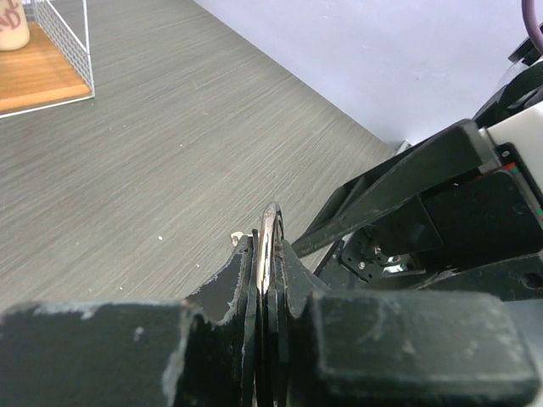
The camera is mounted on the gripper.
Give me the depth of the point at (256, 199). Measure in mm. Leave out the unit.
527

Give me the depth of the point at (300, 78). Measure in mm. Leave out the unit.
802

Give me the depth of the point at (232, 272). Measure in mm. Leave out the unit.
97

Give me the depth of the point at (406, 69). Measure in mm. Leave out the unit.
667

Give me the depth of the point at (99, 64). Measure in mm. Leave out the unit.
578

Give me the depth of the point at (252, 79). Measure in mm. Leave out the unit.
706

